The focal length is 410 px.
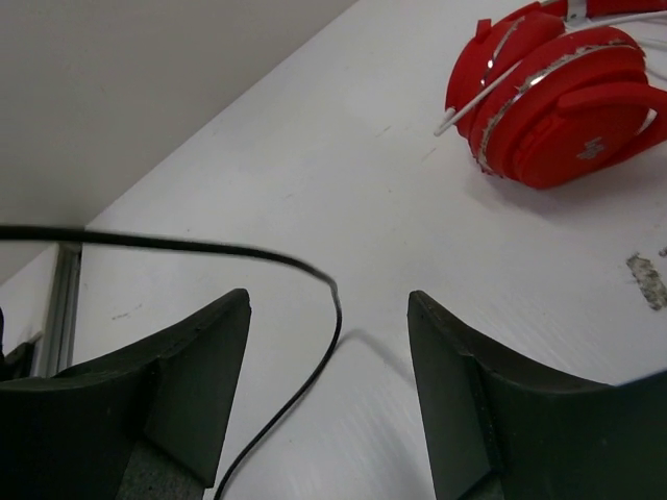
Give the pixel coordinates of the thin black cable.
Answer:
(156, 245)

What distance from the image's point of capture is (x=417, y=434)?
202 mm

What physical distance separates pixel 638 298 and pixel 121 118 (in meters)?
0.594

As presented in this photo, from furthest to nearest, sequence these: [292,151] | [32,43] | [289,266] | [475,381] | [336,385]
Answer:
1. [32,43]
2. [292,151]
3. [289,266]
4. [336,385]
5. [475,381]

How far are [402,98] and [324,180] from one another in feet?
0.361

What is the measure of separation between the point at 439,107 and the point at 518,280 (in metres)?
0.186

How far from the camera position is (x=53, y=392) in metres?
0.052

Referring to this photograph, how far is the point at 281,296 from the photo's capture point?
30.7 centimetres

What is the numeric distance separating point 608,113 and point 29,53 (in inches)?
23.11

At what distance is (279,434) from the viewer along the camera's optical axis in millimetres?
239

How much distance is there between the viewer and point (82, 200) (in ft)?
1.892

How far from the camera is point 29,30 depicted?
461 millimetres

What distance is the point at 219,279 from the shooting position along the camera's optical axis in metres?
0.357

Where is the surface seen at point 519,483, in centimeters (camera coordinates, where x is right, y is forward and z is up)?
(2.7, 6.1, -3.6)

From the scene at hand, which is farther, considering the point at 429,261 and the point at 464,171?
the point at 464,171

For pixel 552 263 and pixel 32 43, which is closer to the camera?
pixel 552 263

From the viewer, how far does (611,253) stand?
0.207m

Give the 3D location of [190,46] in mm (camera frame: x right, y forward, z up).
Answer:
(-201, 534, 265)
